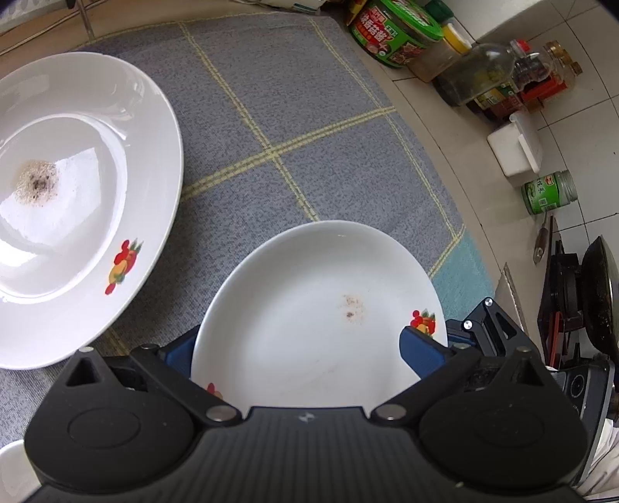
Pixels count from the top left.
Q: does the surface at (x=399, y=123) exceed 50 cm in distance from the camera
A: No.
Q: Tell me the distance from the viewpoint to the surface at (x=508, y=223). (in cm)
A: Roughly 38.8 cm.
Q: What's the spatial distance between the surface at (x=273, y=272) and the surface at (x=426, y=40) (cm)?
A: Roughly 32.9 cm.
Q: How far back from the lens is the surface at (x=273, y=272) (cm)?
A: Roughly 14.9 cm.
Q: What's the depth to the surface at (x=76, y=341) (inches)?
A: Roughly 3.5 in.
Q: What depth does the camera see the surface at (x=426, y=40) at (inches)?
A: Roughly 9.9 in.
